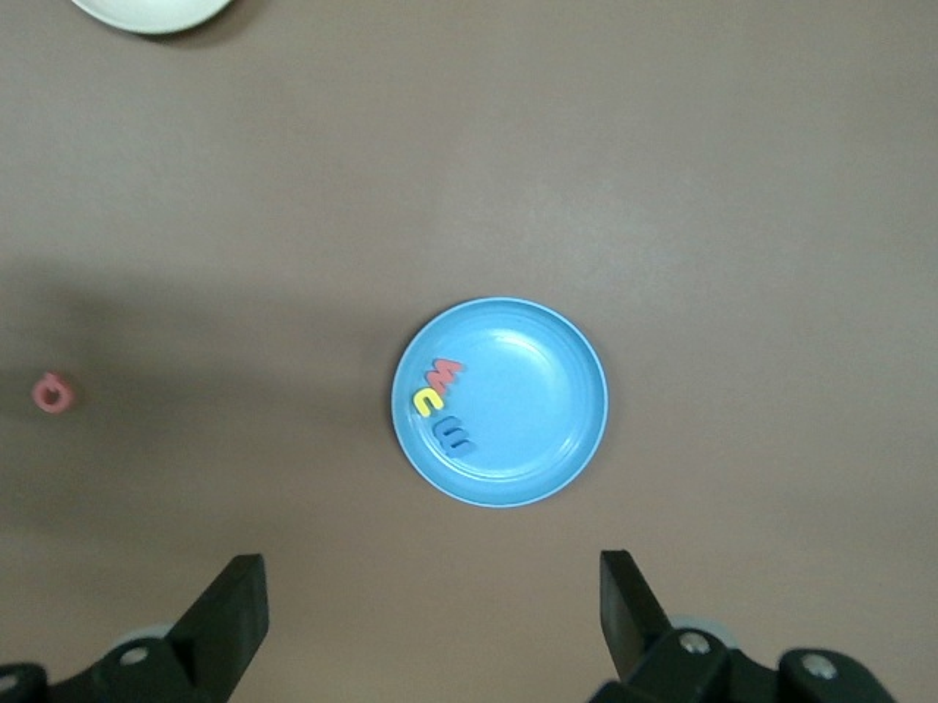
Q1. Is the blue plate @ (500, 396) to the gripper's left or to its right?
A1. right

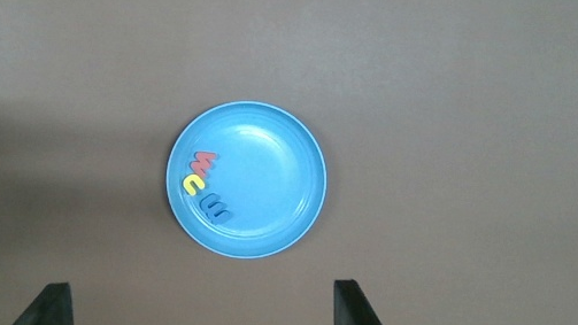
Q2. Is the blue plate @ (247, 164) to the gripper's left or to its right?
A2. right

